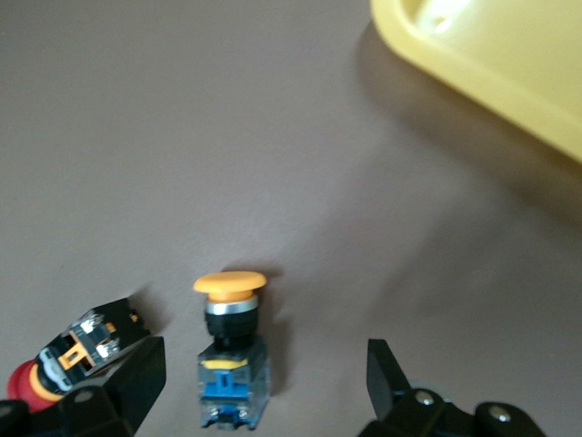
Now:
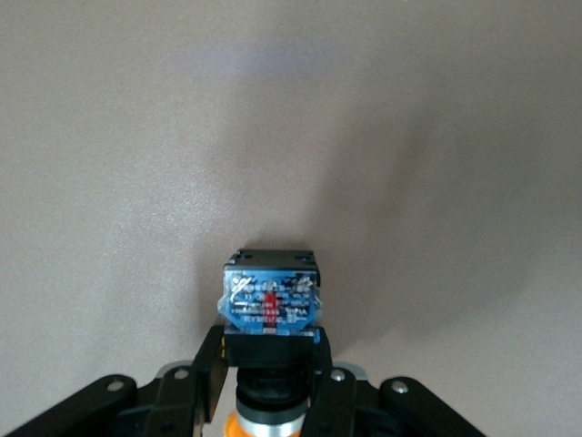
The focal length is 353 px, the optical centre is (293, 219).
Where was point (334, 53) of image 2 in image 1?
[493, 369]
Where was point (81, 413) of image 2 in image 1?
on the gripper
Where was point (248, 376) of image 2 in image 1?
moved
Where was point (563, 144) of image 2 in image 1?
out of view
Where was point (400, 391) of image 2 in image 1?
on the gripper
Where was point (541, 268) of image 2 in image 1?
out of view
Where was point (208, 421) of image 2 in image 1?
on the gripper
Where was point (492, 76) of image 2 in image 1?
out of view
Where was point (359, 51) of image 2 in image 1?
[513, 374]
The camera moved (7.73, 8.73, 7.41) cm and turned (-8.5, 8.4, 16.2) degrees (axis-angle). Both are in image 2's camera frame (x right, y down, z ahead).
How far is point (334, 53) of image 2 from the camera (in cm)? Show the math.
In image 1: (493, 369)
Lens distortion: small
With the camera's turn undone = (493, 369) rotated by (8.5, -8.4, -16.2) degrees = (447, 256)
Shift in y = 256 - 53 = 203 px
Pixels from centre = 256 - 219 = 37 px
Depth = (focal length * move down - pixels from centre * move ahead) / shift = (353 * 8.73 - 37 * 7.41) / 203 = (3081.69 - 274.17) / 203 = 2807.52 / 203 = 13.8 cm
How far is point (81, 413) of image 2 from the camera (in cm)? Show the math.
In image 1: it moves with the camera, so can't triangulate
Estimated depth ~ 9.7 cm
